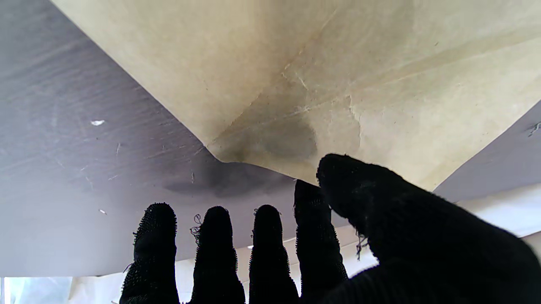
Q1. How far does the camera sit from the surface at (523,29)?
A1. About 79 millimetres

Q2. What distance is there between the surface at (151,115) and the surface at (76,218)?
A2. About 141 millimetres

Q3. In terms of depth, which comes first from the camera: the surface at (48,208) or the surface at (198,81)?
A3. The surface at (198,81)

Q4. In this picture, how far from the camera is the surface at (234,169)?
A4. About 140 millimetres

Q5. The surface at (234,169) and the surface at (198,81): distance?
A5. About 71 millimetres

